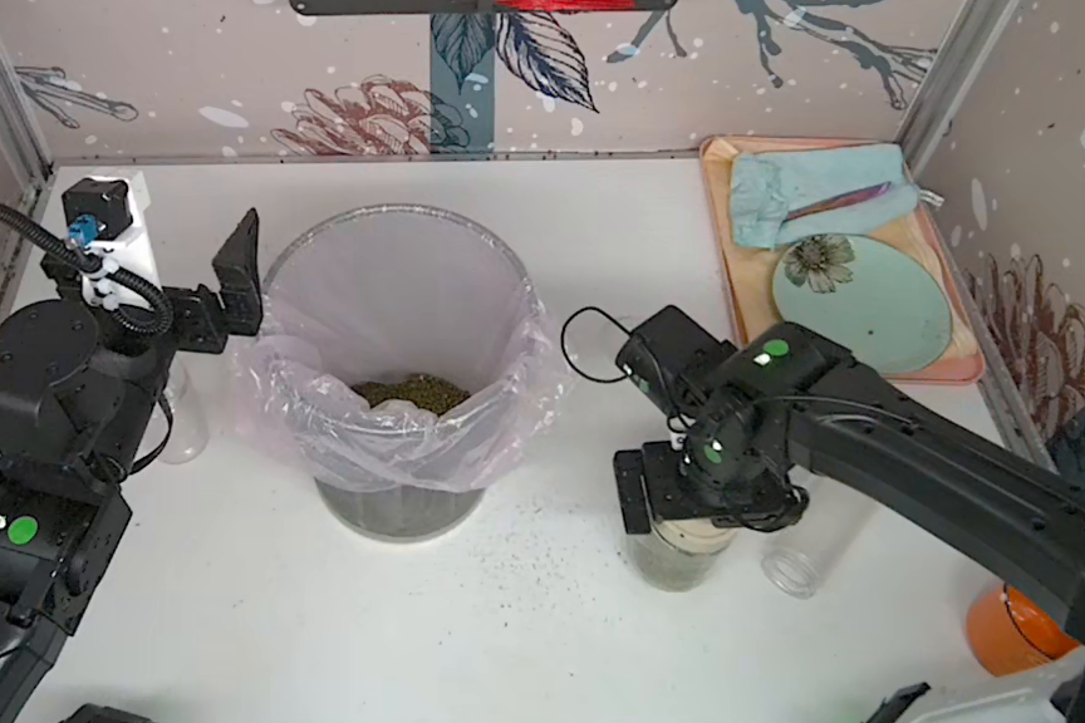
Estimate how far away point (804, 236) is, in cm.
112.7
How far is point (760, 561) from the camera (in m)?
0.88
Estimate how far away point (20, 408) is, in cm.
46.1
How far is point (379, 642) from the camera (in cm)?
83.9
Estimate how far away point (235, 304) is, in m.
0.61
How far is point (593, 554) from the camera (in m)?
0.89
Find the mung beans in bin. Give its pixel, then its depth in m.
(426, 392), 0.990 m
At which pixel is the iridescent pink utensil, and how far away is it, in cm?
(803, 211), 116.7 cm
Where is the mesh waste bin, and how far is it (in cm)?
(393, 514), 84.7 cm
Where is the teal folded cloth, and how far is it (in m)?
(784, 196), 1.187 m
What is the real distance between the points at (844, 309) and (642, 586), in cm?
42.7
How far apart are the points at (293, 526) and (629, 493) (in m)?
0.35
